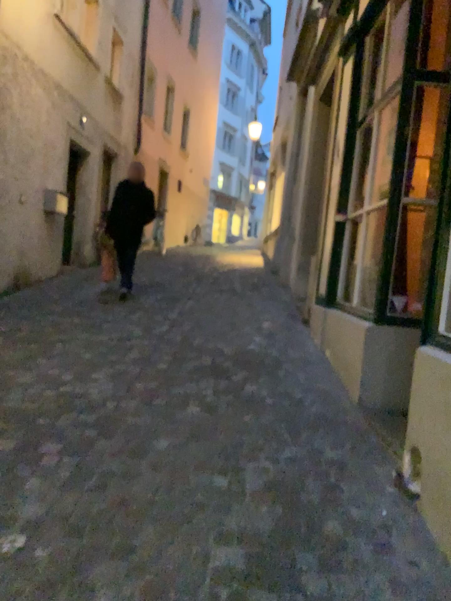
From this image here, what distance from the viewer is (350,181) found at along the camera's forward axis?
434 centimetres

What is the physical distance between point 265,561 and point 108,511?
66 centimetres

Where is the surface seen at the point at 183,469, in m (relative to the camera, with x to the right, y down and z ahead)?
(-0.19, 0.82, 2.36)

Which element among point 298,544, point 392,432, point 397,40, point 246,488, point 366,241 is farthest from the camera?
point 366,241

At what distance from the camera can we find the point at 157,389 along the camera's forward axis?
11.1 feet

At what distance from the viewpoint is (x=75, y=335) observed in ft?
14.6

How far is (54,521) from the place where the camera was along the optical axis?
1.94m

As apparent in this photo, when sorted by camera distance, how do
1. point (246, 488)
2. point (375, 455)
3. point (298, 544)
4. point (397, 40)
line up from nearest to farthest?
point (298, 544) < point (246, 488) < point (375, 455) < point (397, 40)

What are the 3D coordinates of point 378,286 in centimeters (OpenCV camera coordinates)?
(107, -5, 352)

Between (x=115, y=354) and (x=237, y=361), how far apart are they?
3.21 feet

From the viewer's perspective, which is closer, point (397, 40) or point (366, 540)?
point (366, 540)

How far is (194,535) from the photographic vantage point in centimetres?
189

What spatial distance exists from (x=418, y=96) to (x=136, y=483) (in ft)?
12.6

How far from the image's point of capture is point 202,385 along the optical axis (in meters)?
3.50

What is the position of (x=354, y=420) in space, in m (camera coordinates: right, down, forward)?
(0.78, 0.76, 3.05)

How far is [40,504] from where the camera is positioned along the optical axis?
6.67 ft

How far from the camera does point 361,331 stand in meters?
3.44

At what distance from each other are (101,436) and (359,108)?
327 centimetres

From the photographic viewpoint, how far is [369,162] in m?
4.19

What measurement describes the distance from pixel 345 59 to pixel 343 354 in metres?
2.67

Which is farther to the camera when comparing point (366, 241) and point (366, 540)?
point (366, 241)

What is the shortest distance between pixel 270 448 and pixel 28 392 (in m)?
1.56
